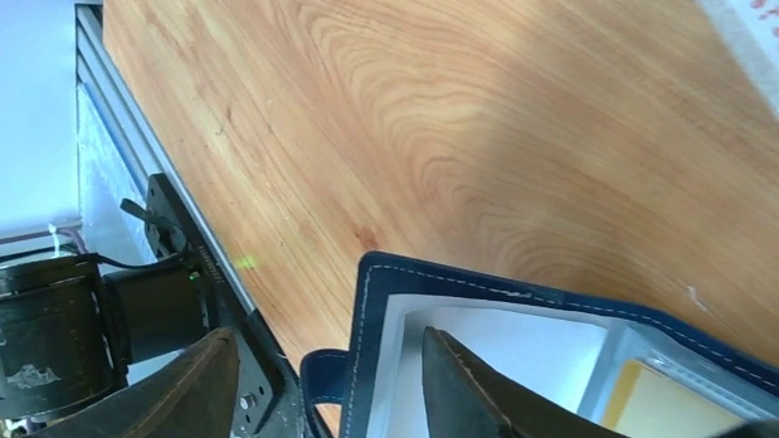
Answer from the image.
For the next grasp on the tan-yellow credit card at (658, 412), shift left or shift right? Right.
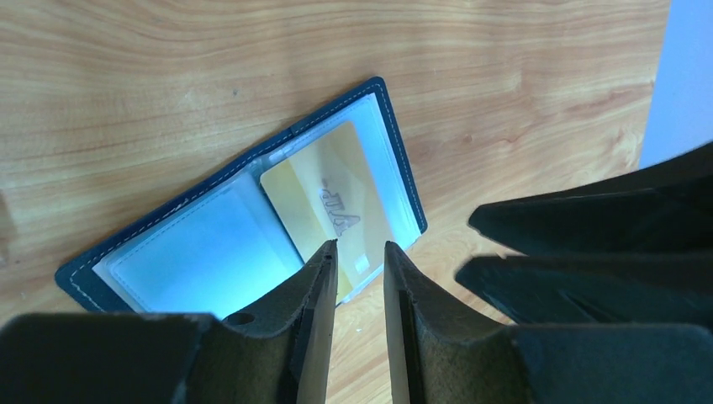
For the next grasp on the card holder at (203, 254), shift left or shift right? Left.
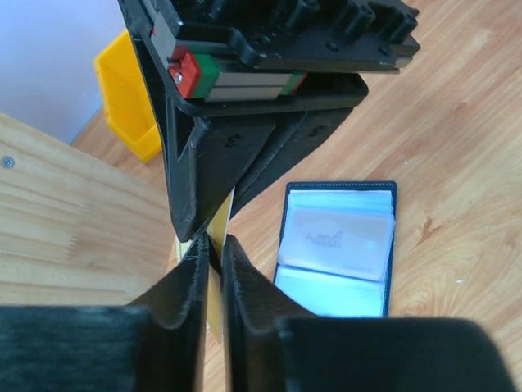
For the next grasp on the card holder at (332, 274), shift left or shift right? Right.
